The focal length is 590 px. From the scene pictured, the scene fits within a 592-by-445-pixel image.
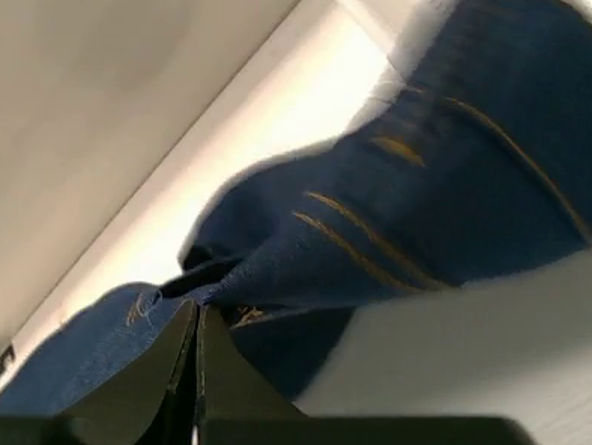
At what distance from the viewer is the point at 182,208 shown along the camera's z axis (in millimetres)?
726

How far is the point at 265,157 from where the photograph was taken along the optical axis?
658 millimetres

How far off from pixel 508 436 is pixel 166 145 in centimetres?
75.7

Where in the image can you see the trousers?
(480, 164)

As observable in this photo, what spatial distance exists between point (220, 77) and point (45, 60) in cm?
20.9

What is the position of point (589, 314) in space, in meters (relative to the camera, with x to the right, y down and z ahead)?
(0.208, 0.067, 0.443)

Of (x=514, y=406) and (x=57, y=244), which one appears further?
(x=57, y=244)

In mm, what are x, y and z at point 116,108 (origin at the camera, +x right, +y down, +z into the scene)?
(-211, -133, 676)

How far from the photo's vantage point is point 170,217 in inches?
29.02

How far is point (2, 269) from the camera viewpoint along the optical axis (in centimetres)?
80.4

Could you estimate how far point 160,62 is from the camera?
656 mm

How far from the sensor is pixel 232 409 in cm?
8.1

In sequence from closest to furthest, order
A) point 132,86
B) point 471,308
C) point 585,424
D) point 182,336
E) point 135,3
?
1. point 182,336
2. point 585,424
3. point 471,308
4. point 135,3
5. point 132,86

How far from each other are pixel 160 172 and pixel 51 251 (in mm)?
216

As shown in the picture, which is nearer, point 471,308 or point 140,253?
point 471,308

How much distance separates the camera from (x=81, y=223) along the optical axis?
805 millimetres

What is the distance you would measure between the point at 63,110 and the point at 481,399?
51.4cm

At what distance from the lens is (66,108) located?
0.643 m
